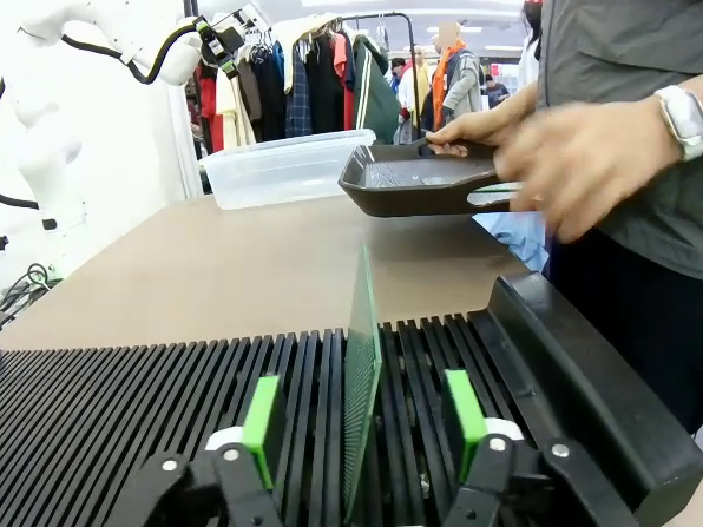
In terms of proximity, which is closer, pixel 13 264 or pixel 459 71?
pixel 13 264

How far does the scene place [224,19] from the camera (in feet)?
2.61

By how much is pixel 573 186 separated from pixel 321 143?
0.51 metres

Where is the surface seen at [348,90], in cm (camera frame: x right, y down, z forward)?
(-1.5, -79.5, 184.8)

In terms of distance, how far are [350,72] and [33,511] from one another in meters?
1.96

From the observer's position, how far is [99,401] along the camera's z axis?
0.22 meters

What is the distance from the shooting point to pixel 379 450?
0.18 m

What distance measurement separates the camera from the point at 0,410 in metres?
0.21

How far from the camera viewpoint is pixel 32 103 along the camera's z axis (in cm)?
70.9

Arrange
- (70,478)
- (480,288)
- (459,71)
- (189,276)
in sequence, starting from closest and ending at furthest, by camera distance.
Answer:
1. (70,478)
2. (480,288)
3. (189,276)
4. (459,71)

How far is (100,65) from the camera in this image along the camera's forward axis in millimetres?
1621

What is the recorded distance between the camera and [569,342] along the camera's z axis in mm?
187

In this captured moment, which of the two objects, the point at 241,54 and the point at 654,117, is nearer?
the point at 654,117

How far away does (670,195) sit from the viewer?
12.71 inches

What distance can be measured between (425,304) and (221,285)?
8.28 inches

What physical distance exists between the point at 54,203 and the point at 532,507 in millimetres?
1028

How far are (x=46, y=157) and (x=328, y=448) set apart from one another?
0.92 meters

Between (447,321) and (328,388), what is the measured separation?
3.81 inches

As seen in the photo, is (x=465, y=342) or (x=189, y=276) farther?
(x=189, y=276)

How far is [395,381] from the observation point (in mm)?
226

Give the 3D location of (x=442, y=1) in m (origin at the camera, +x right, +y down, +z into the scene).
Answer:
(1.312, -3.813, 5.298)

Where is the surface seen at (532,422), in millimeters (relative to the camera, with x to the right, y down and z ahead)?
(84, 74, 176)

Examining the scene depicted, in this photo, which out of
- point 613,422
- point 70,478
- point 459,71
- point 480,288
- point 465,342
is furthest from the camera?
point 459,71
